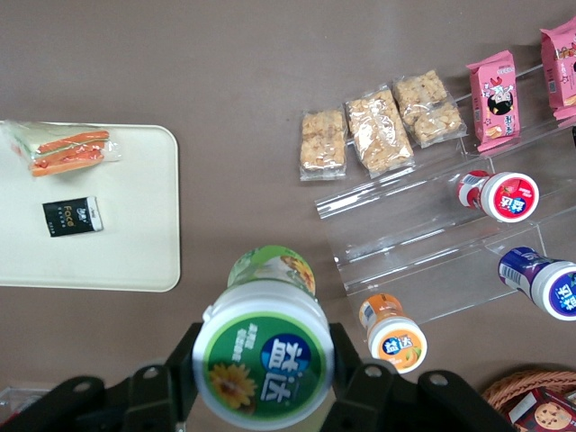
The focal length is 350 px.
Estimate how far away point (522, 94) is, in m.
0.52
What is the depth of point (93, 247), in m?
0.57
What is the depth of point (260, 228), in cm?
55.8
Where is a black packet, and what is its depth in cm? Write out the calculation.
Pixel: (70, 216)
Opposite edges: (46, 221), (98, 213)
Size in the image = √((98 - 46)² + (221 - 213)²) = 53 px
True size ≈ 7.7 cm
Depth = focal length × true size / size in the image = 350 × 7.7 / 53 = 50.8 cm
